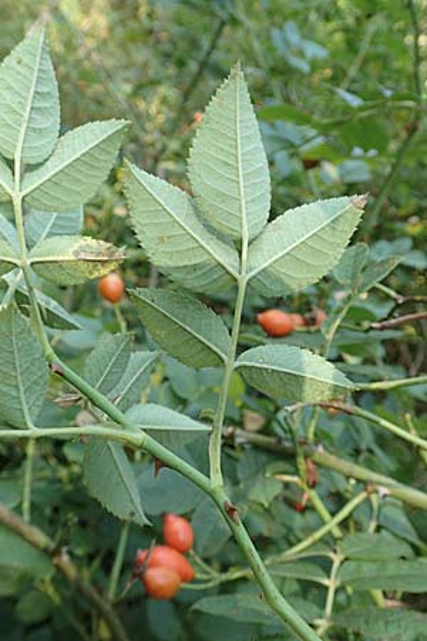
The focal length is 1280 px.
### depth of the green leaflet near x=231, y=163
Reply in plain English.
26.1 cm.

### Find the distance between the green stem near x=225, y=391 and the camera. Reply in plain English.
27.4 cm from the camera.

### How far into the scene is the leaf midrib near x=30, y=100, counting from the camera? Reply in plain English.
I'd estimate 26.4 cm.

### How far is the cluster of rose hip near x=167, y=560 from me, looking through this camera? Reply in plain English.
The cluster of rose hip near x=167, y=560 sits about 42.5 cm away.

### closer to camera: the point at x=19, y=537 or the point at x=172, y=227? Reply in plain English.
It's the point at x=172, y=227.

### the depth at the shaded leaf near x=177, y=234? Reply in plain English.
Looks like 26.4 cm.

